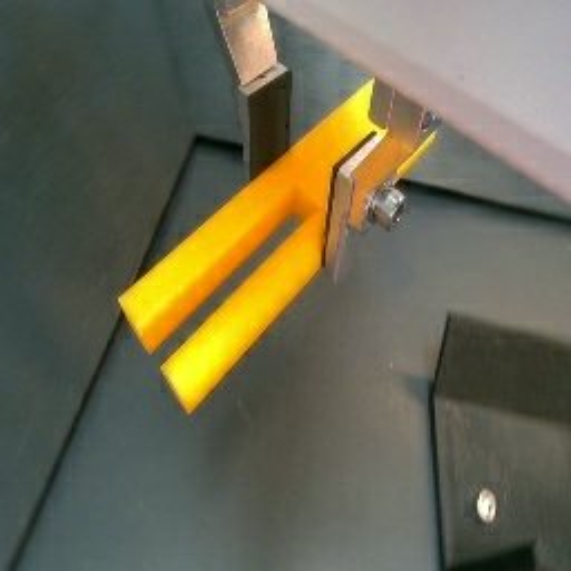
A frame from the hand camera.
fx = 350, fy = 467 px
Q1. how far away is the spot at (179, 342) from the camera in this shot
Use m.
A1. 0.229

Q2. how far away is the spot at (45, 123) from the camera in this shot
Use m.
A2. 0.211

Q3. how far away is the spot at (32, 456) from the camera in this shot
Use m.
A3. 0.177

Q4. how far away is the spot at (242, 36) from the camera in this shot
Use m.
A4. 0.131

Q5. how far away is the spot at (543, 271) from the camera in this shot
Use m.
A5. 0.277

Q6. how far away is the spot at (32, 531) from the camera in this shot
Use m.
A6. 0.176

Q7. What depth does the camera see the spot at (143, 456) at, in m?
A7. 0.196

